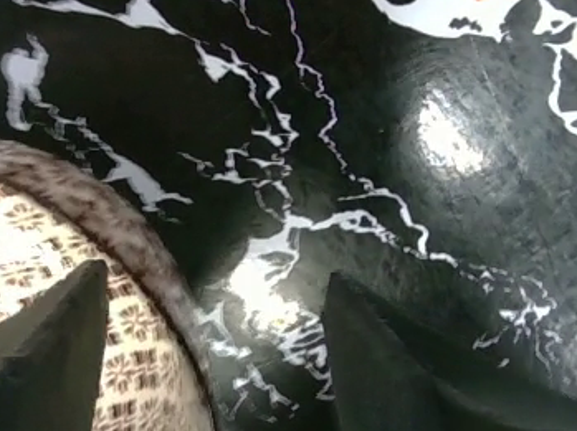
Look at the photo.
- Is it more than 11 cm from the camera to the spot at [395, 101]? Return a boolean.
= True
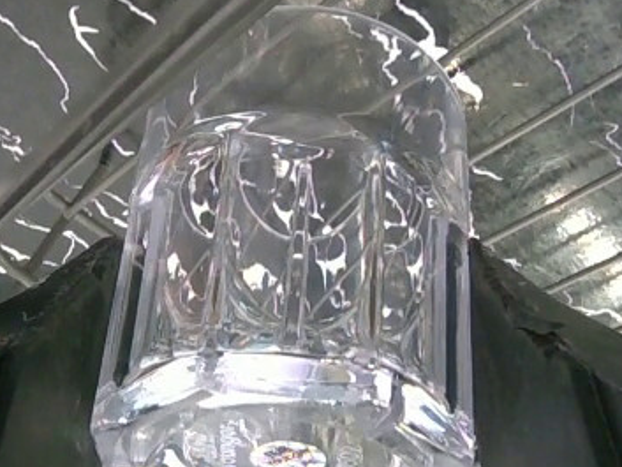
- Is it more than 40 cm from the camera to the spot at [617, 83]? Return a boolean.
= False
